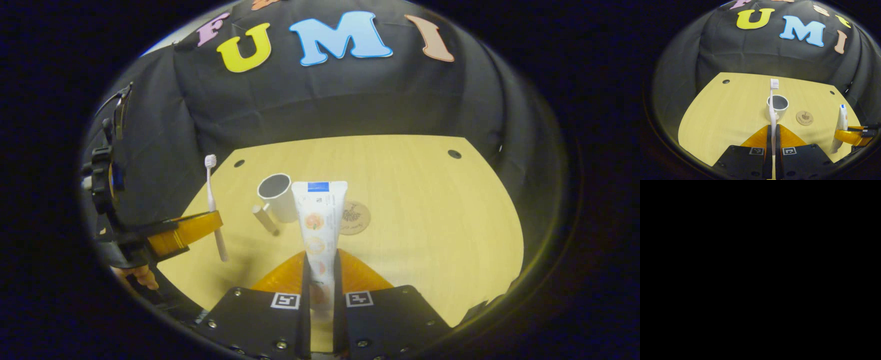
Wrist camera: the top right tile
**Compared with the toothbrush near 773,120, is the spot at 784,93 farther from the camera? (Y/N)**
Y

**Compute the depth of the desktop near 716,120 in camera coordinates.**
Looks like 28.5 cm.

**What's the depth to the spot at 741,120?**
Somewhere near 28.9 cm.

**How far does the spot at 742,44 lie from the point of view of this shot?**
53.3 cm, roughly.

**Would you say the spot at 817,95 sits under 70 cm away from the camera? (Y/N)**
Y

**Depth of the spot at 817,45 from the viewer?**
Approximately 42.7 cm.

